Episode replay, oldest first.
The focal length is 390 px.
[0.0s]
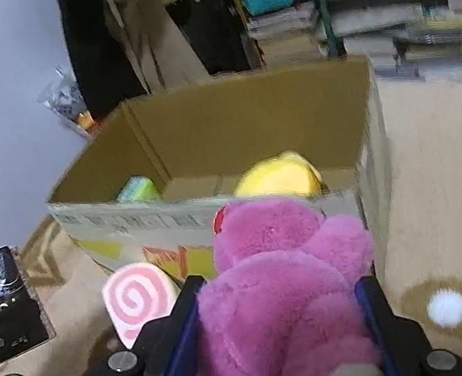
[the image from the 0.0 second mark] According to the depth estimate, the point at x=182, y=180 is 433 mm from the camera.
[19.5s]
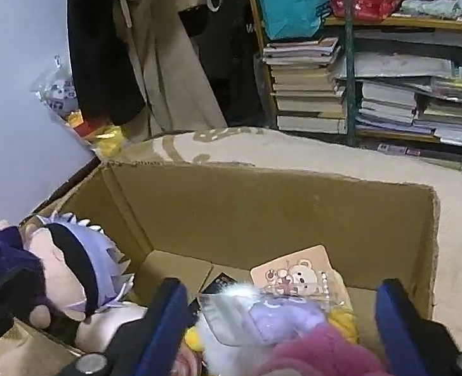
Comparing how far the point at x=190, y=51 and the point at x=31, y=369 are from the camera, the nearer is the point at x=31, y=369.
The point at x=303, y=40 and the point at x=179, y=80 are 371 mm apart.
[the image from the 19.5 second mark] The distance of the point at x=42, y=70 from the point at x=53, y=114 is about 151 mm.
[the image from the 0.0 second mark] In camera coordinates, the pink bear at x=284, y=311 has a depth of 98 mm.
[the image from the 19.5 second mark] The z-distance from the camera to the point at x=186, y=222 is 312 mm.
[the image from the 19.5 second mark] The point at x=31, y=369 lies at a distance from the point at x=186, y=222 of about 203 mm.
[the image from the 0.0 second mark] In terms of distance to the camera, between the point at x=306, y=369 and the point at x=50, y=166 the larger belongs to the point at x=50, y=166.
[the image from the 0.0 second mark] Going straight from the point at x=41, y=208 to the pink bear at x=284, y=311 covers 1324 mm.
